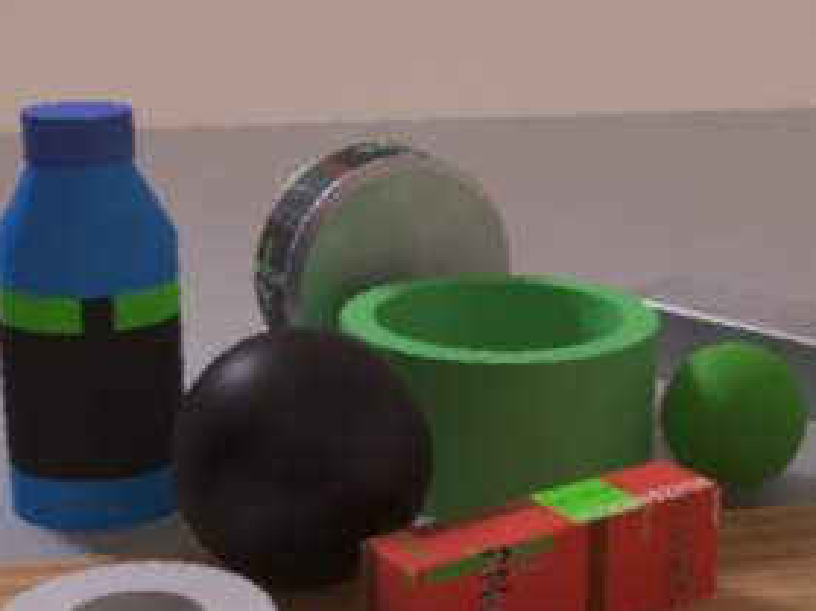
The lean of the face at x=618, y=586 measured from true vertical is 0°.
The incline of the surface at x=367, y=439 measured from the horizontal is 65°.
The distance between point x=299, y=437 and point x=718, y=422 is 13.7 centimeters.
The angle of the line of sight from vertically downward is 74°.
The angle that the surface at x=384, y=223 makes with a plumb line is 0°.
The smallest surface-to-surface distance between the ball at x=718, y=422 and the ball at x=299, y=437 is 8.5 centimeters.
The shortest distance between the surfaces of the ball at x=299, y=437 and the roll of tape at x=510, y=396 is 1.8 centimeters.
